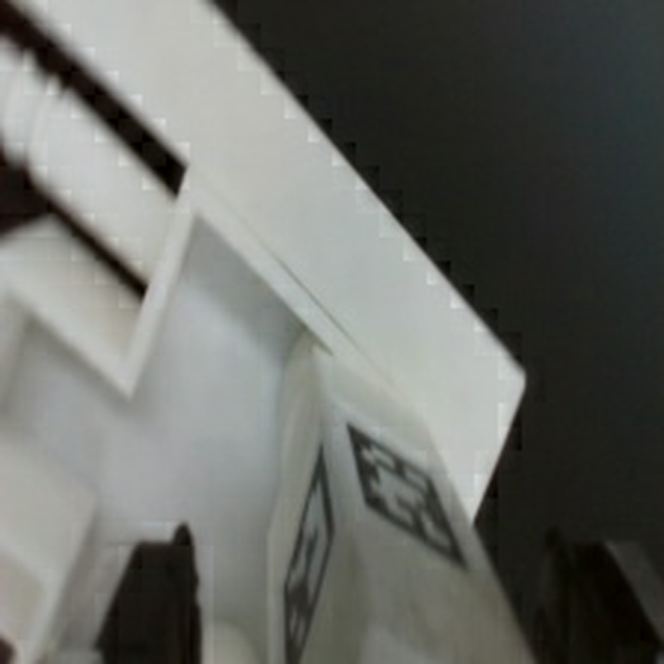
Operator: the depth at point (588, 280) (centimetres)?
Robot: 15.9
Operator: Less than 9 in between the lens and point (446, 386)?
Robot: Yes
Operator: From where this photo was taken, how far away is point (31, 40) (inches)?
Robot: 4.9
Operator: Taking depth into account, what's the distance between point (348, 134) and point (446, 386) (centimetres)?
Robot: 5.1
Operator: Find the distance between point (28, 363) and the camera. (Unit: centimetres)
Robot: 13.5
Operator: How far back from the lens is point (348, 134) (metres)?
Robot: 0.141
